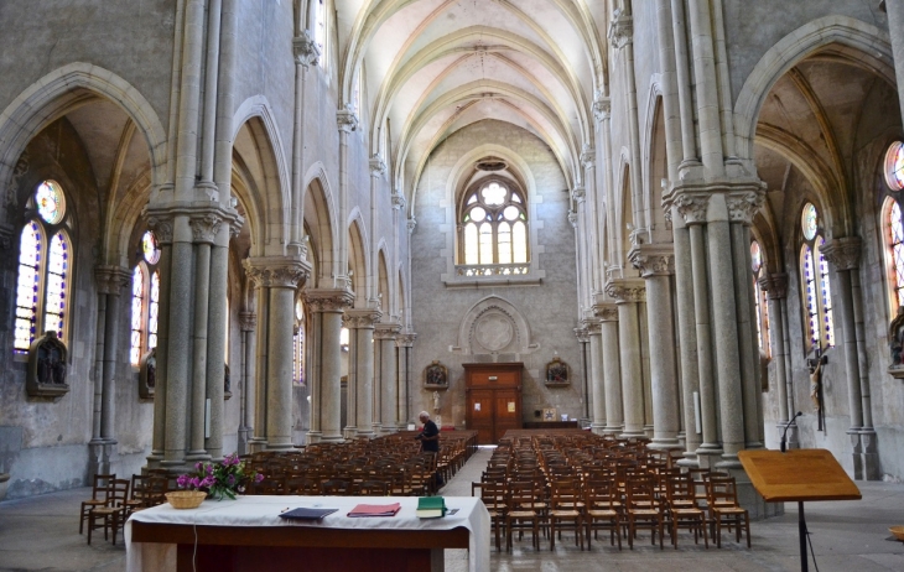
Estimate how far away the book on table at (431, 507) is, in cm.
614.8
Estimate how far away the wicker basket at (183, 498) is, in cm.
659.4
